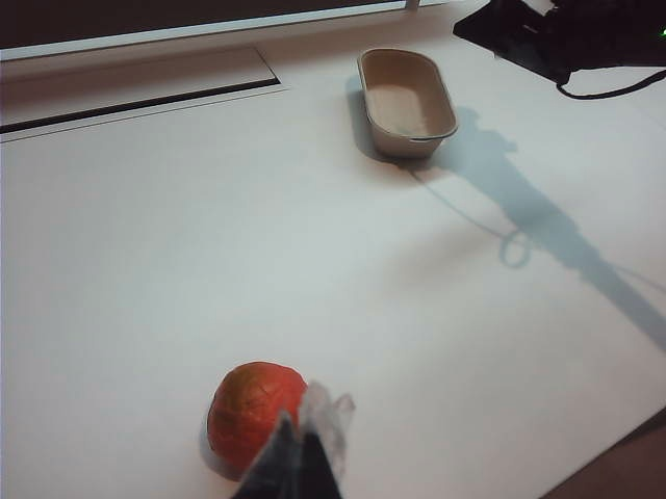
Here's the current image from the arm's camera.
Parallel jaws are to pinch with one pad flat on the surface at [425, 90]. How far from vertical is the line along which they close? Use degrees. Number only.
65
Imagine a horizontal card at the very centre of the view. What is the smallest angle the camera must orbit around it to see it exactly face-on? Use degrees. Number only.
38
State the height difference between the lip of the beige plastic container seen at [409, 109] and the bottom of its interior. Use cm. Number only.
4.6
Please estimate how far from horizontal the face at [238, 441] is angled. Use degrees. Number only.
62
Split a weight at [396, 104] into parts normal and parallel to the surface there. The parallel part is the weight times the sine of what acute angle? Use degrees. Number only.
1
